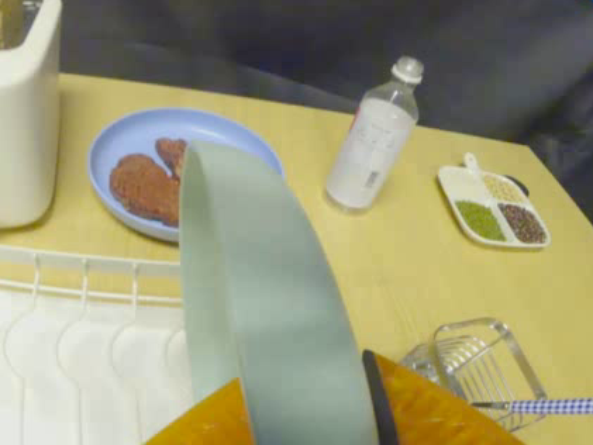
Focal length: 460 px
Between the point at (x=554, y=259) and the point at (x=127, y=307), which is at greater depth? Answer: The point at (x=554, y=259)
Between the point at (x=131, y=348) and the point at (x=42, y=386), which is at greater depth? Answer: The point at (x=131, y=348)
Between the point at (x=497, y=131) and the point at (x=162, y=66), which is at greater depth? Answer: The point at (x=497, y=131)
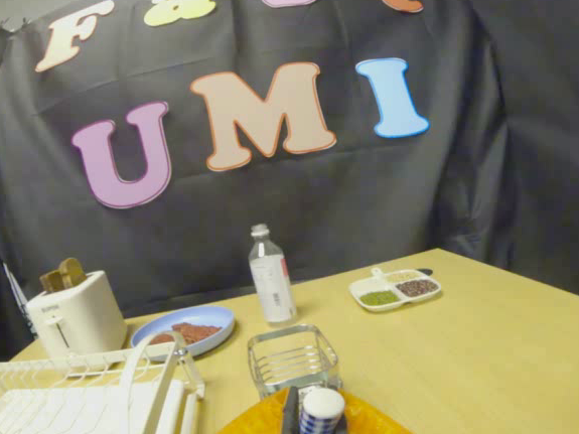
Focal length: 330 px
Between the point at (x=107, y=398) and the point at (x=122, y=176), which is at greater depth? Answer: The point at (x=122, y=176)
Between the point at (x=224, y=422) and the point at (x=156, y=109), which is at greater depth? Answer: The point at (x=156, y=109)
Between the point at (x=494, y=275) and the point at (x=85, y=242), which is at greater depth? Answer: The point at (x=85, y=242)
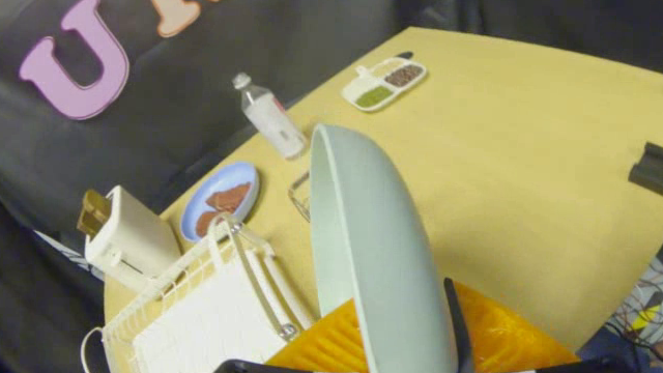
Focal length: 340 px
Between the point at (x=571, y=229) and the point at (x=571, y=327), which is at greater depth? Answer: The point at (x=571, y=229)
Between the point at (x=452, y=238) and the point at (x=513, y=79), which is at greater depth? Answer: The point at (x=513, y=79)
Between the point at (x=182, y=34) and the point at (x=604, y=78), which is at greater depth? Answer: The point at (x=182, y=34)
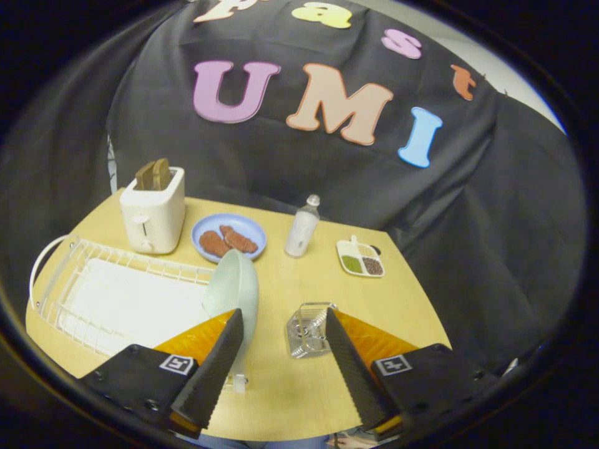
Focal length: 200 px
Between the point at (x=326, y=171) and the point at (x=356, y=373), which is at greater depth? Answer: The point at (x=326, y=171)
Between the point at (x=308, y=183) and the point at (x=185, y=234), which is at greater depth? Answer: The point at (x=308, y=183)
